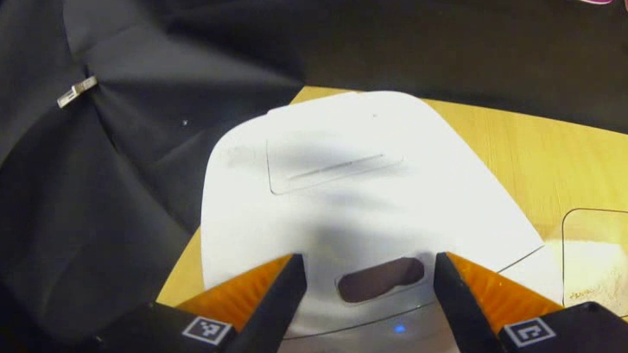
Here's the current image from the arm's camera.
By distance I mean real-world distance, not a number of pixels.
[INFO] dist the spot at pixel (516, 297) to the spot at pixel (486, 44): 433 millimetres
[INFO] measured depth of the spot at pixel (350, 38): 422 millimetres
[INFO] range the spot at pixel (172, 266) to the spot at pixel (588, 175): 1076 millimetres
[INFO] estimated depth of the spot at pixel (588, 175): 341 millimetres
